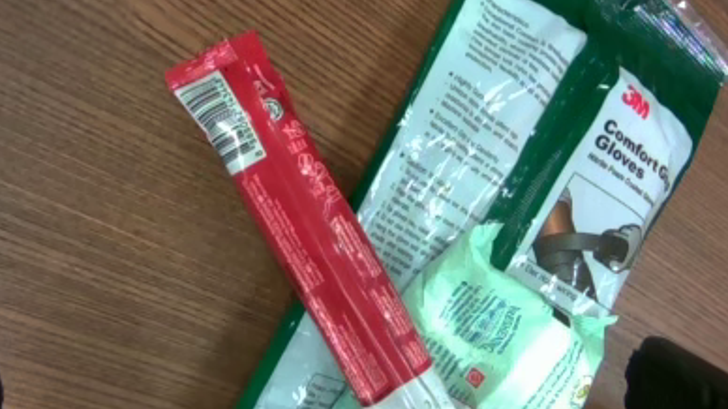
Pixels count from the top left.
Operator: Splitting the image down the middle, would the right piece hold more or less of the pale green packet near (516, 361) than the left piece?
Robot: more
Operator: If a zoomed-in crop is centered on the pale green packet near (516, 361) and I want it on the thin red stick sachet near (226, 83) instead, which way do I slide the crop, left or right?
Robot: left
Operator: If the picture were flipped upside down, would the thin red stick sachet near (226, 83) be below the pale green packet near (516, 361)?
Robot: yes
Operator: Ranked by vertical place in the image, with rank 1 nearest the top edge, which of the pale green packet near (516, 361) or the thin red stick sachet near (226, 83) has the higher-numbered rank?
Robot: the pale green packet
